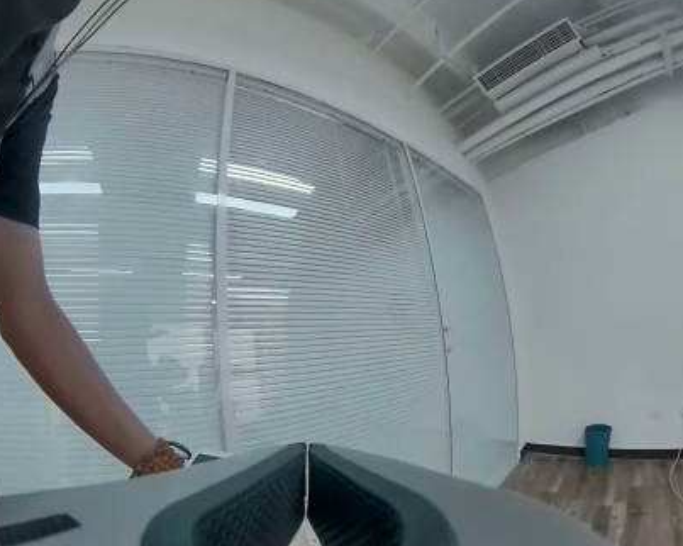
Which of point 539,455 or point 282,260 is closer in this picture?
point 282,260

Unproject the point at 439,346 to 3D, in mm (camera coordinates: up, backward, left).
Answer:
(-367, -1255, -517)

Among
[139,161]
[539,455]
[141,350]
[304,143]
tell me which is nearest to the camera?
[141,350]

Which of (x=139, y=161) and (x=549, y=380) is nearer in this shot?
(x=139, y=161)

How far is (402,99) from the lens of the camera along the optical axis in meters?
1.913

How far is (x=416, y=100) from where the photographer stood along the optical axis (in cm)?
207.3

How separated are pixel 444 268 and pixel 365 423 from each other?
996 mm

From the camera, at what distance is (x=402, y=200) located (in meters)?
1.434

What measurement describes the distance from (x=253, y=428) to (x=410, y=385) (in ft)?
2.352

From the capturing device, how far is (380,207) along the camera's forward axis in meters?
1.300

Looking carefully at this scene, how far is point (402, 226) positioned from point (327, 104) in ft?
2.525

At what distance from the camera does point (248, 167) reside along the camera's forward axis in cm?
92.5

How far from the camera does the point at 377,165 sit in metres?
1.418

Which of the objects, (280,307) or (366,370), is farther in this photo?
(366,370)

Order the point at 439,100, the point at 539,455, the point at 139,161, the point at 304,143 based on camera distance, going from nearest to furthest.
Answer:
the point at 139,161
the point at 304,143
the point at 539,455
the point at 439,100

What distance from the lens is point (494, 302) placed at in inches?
70.89

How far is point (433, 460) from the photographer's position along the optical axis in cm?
101.3

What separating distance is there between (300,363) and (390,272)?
0.616 meters

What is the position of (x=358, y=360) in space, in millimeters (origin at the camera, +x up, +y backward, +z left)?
(-330, -934, -69)

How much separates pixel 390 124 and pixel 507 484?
8.717 feet

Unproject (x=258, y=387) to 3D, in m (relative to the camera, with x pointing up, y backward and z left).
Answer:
(-0.342, -0.691, 0.250)

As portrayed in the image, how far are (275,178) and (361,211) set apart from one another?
1.390 feet

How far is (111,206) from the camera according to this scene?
1.976 ft
